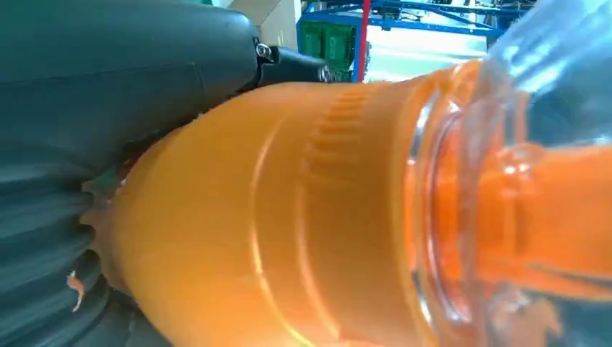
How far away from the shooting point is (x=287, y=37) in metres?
0.936

